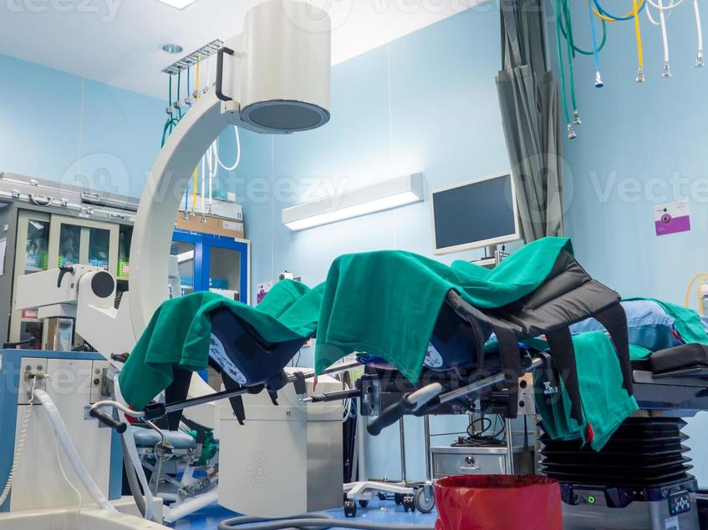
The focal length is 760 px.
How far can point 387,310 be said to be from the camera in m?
1.49

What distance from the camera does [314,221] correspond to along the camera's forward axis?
6.07m

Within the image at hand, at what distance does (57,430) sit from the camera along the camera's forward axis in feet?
9.92

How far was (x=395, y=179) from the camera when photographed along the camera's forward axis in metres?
5.32

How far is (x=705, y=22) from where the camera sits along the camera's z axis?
4035mm

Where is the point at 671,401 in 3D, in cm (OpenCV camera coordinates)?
(92, 39, 219)

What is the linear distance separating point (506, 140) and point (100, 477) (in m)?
2.91

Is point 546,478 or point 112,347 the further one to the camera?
point 112,347

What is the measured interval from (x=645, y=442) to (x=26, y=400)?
2334 millimetres

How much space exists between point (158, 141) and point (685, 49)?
431 centimetres

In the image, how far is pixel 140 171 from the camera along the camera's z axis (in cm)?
644

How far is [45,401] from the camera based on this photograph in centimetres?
308

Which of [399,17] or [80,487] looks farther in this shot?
[399,17]

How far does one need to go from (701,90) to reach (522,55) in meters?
1.04

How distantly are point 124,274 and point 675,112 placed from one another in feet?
13.0

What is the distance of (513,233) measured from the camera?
14.2ft

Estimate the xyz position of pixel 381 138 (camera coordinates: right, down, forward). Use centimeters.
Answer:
(21, -97, 574)

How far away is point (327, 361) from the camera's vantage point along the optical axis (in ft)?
4.91

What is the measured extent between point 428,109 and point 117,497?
329cm

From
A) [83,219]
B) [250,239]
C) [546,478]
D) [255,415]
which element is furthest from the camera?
[250,239]

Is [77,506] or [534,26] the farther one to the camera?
[534,26]

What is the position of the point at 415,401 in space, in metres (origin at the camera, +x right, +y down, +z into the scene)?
(0.11, 0.24, 1.34)

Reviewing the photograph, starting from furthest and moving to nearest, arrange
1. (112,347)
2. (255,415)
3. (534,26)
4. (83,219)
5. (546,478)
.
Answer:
1. (83,219)
2. (534,26)
3. (255,415)
4. (112,347)
5. (546,478)
